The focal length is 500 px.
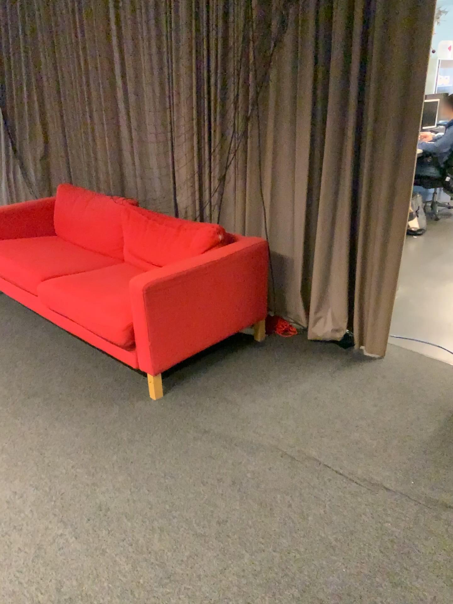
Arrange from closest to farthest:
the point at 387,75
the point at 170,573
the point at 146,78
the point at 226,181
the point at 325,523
the point at 170,573 → the point at 325,523 → the point at 387,75 → the point at 226,181 → the point at 146,78

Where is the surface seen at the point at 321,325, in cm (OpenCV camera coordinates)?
(57, 18, 300)

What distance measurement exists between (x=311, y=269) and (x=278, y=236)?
0.92ft

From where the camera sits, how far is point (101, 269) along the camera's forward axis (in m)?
3.16

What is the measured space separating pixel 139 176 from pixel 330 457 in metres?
2.60

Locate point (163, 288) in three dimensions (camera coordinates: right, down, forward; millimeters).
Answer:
(-297, -36, 2389)

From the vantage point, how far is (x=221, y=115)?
3.00 metres

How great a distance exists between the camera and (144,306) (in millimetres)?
2357

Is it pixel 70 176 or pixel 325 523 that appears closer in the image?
pixel 325 523

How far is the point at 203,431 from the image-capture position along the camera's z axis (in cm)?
229

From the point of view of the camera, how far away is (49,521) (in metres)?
1.83

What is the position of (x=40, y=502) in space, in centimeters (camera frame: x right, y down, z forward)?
(-71, 79, 192)

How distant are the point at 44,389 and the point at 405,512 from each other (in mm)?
1807

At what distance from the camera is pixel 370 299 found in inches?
108

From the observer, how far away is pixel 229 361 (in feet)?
9.36

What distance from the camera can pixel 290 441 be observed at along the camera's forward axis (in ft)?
7.26

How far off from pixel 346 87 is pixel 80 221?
6.76ft

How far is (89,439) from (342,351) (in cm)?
149

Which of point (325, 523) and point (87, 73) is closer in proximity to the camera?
point (325, 523)

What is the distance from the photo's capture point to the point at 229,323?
109 inches

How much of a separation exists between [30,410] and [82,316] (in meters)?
0.53

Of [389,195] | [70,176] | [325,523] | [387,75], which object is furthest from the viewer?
[70,176]

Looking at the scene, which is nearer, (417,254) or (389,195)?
(389,195)
